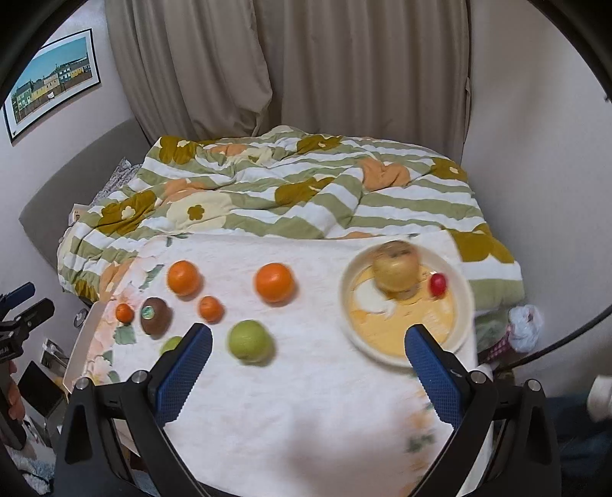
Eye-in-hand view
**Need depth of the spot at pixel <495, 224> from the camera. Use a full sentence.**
Looking through the camera, the spot at pixel <495, 224> is about 771 millimeters away.

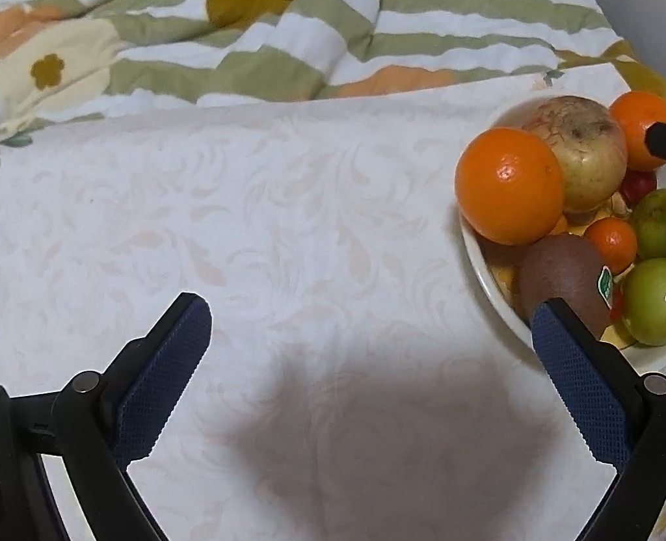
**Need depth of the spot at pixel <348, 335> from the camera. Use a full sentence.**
Looking through the camera, the spot at pixel <348, 335> is about 217 millimeters away.

